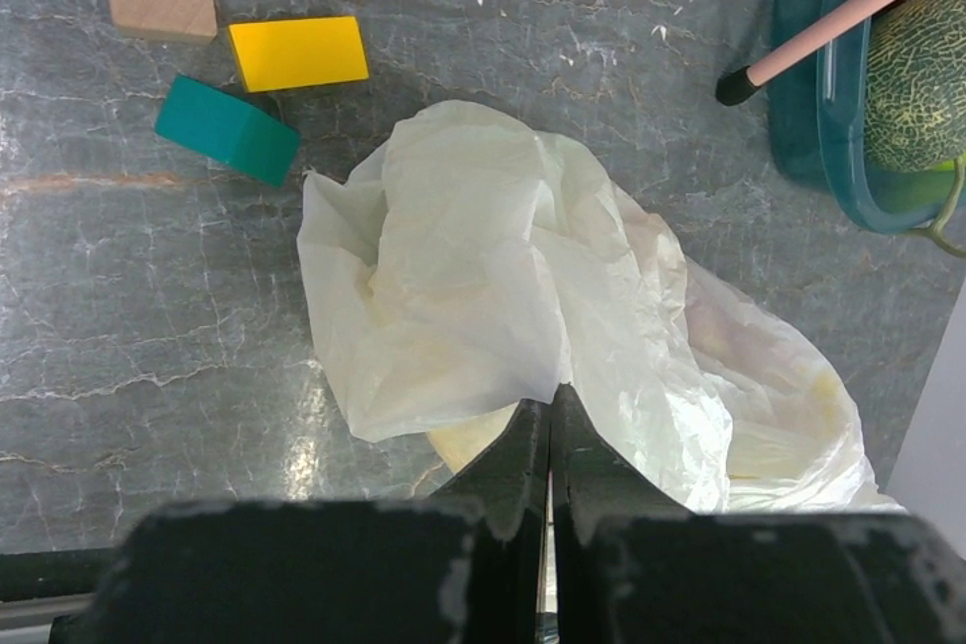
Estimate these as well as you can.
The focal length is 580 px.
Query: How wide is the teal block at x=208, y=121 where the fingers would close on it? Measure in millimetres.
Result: 25 mm wide.
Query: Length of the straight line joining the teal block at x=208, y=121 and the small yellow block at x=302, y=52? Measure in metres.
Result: Close to 0.047 m.
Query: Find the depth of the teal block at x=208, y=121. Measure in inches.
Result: The teal block at x=208, y=121 sits about 8.9 in away.
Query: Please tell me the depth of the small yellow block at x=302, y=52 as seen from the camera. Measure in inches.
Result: The small yellow block at x=302, y=52 sits about 9.4 in away.
